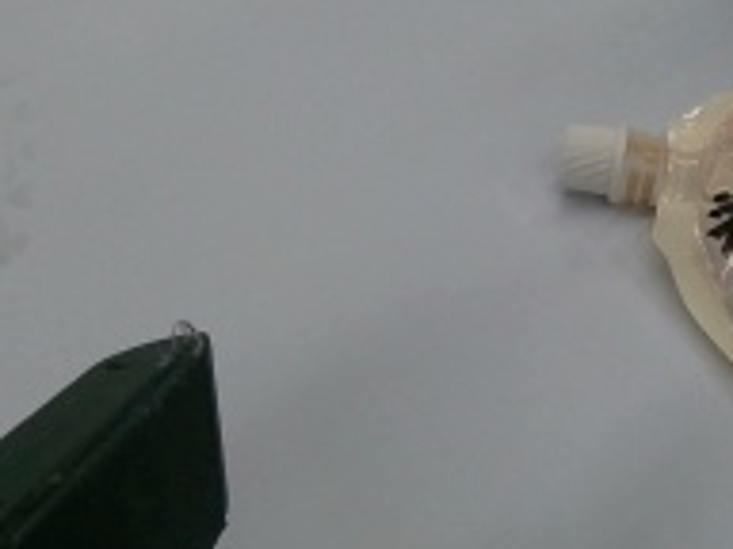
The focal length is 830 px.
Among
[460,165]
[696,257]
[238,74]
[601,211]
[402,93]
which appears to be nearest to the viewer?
[696,257]

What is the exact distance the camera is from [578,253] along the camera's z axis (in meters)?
0.21

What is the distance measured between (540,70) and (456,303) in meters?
0.10

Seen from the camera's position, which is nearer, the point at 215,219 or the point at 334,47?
the point at 215,219

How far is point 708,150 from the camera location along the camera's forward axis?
20.9 centimetres

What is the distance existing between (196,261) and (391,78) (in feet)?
0.29

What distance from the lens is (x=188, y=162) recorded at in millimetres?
268

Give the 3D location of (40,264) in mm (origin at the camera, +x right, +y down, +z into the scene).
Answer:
(-91, -2, 251)

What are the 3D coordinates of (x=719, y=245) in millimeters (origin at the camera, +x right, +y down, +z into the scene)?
(86, -7, 193)

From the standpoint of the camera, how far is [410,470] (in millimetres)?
180

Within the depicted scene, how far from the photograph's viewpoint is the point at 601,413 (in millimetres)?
177

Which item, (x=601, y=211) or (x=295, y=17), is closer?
(x=601, y=211)

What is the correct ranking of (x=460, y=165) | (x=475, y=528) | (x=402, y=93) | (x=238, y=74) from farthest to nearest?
(x=238, y=74), (x=402, y=93), (x=460, y=165), (x=475, y=528)

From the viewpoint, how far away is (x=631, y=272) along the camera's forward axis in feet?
0.66

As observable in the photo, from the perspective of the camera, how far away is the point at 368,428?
0.19 m

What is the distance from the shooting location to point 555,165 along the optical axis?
233mm

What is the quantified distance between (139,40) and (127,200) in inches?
3.48

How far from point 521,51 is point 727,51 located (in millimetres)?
66

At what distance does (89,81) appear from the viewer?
310 millimetres

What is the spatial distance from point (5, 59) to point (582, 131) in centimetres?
22.2

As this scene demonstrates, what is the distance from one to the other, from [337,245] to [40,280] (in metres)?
0.08

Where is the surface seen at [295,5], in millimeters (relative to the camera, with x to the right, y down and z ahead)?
(-24, -98, 317)

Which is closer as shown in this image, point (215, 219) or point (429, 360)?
point (429, 360)
